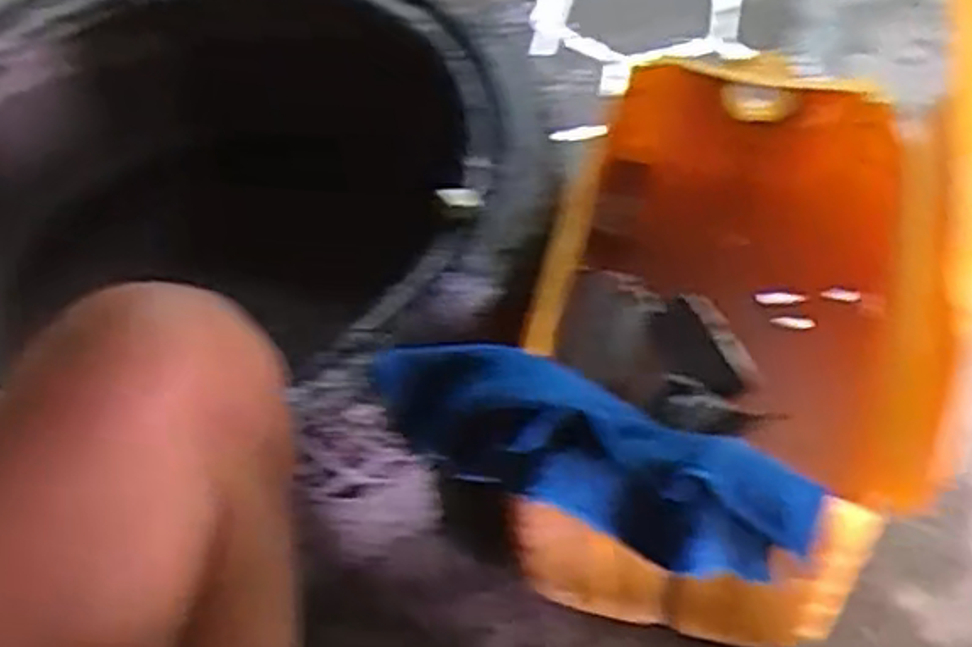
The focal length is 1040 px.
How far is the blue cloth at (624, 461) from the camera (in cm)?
62.5
